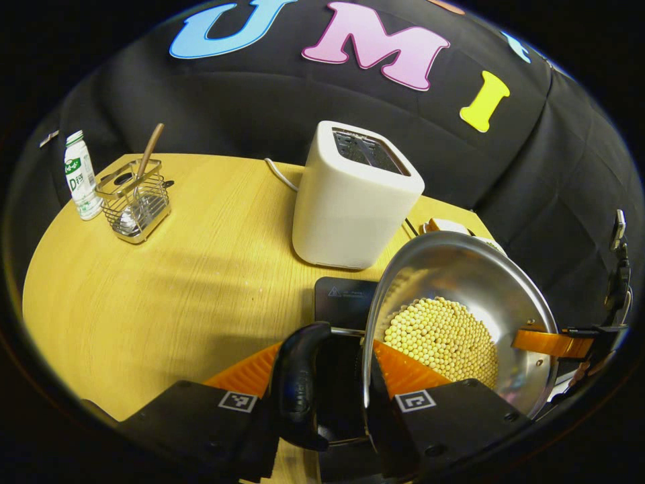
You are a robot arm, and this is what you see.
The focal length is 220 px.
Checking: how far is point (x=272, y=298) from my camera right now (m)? 0.250 m
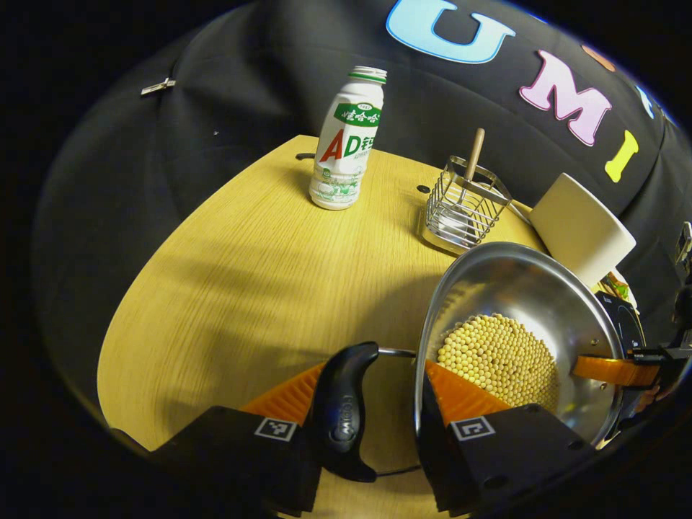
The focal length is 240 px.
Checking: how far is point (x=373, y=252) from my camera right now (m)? 0.241 m
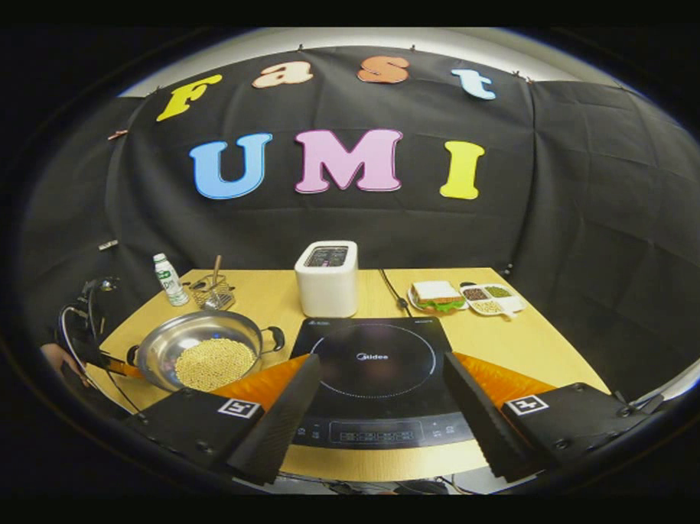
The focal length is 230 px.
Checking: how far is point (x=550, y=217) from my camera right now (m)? 0.633 m
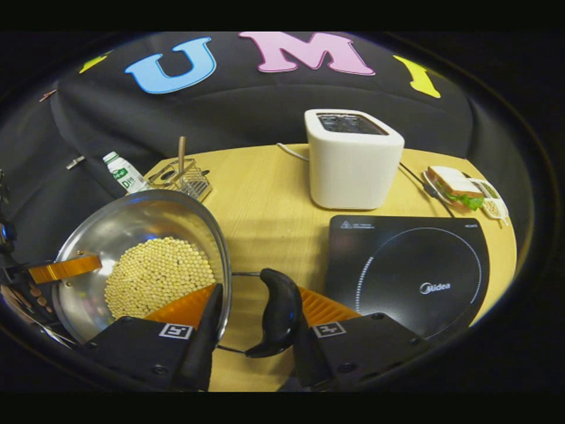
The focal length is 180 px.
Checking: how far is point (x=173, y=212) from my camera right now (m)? 0.182 m
